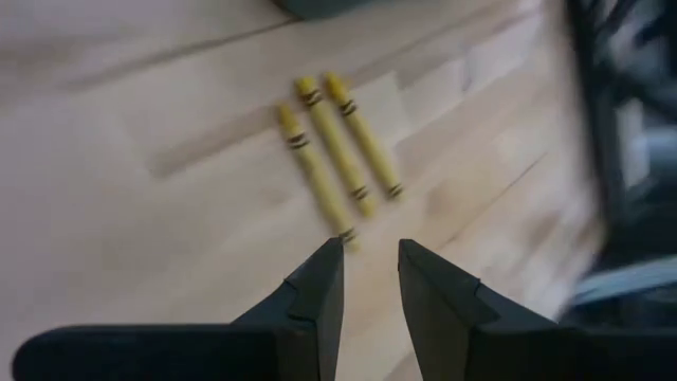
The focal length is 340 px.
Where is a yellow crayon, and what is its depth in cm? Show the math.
Position in the image: (309, 91)
Edges: (303, 77), (371, 215)
Size in pixels = √((371 − 303)² + (215 − 77)²) = 154 px
Actual size ≈ 9.1 cm
Distance from the camera = focal length × actual size / size in pixels = 340 × 9.1 / 154 = 20.1 cm
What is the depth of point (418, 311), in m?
0.086
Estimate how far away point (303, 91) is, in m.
0.184
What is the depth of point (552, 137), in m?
0.368
